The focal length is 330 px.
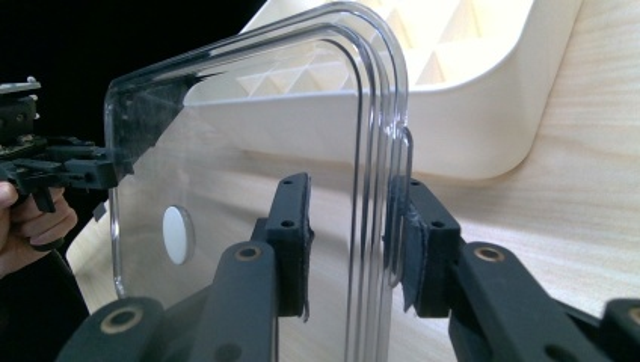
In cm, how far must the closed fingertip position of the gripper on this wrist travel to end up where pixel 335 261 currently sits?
10.2

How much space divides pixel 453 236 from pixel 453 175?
0.412 ft

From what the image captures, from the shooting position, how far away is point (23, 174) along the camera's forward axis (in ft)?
0.85

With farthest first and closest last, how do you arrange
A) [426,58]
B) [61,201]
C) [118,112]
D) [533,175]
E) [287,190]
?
[61,201] → [118,112] → [426,58] → [533,175] → [287,190]

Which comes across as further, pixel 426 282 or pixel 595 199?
pixel 595 199

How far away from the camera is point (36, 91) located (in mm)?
318

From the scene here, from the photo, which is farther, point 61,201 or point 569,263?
point 61,201

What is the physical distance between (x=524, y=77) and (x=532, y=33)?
1.8cm

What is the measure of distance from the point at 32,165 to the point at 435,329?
1.074 ft

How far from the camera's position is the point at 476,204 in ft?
0.58

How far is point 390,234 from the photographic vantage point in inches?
3.44

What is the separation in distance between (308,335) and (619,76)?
22.1 centimetres

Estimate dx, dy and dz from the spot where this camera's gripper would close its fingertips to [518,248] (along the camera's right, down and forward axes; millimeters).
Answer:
(84, 25, 41)

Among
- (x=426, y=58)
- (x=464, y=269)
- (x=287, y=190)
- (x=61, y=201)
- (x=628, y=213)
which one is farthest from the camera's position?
(x=61, y=201)

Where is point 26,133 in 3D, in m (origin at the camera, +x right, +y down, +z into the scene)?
(-0.283, -0.045, 0.315)

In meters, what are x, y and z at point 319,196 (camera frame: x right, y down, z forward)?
(0.000, 0.012, 0.245)

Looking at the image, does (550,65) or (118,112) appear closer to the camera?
(550,65)

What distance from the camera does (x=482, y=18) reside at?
22.9 centimetres

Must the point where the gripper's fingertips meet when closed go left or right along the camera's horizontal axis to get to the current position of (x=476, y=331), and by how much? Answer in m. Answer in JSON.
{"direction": "right", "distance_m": 0.021}

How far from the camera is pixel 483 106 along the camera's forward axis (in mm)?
138

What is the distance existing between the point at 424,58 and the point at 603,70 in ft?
0.32

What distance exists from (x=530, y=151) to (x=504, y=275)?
0.14 m

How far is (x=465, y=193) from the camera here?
183 mm

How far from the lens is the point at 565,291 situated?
0.440ft

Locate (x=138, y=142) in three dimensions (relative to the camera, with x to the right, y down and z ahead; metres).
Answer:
(-0.163, -0.034, 0.294)

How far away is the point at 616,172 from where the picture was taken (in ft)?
0.49

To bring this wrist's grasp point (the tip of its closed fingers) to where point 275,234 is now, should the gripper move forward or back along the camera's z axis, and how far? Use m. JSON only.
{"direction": "back", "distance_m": 0.038}
